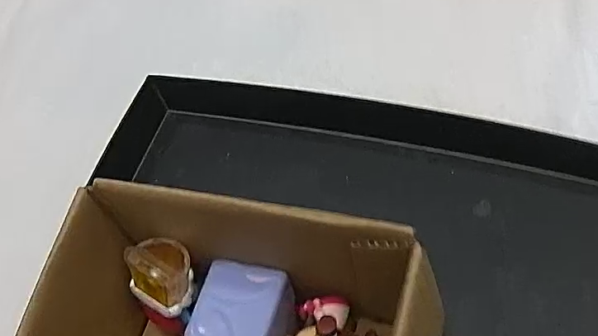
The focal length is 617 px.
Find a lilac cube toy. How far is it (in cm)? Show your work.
Location: (239, 329)
Edge pixels: (193, 305), (293, 333)
Apparent size = sqrt((293 - 193)^2 + (333 - 305)^2) = 104 px
Real size: about 4.9 cm
Depth = focal length * real size / apparent size = 617 * 4.9 / 104 = 29.1 cm
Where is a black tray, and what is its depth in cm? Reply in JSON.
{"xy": [594, 246], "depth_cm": 32.1}
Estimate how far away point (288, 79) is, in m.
0.403
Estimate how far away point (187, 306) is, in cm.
29.5
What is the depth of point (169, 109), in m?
0.403
